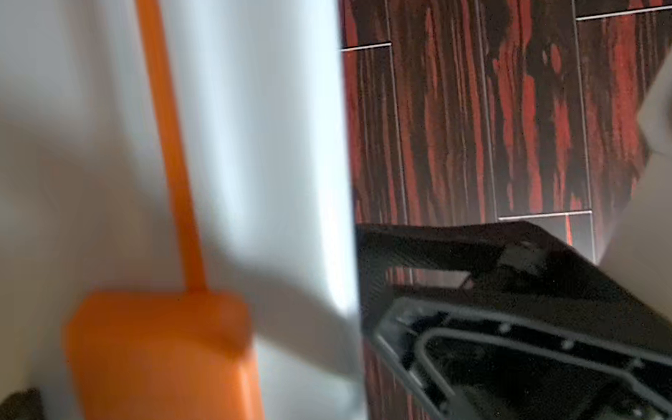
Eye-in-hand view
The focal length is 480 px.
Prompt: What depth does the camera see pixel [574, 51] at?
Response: 25.6 in.

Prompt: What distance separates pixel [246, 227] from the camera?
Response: 3.1 in.

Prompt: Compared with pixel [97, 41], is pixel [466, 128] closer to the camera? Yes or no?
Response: No.

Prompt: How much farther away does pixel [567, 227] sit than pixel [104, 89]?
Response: 24.3 in.

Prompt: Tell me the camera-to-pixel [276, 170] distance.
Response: 3.0 in.

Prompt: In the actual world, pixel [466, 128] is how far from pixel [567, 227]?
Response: 6.5 in.

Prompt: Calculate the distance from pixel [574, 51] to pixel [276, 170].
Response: 26.4 in.

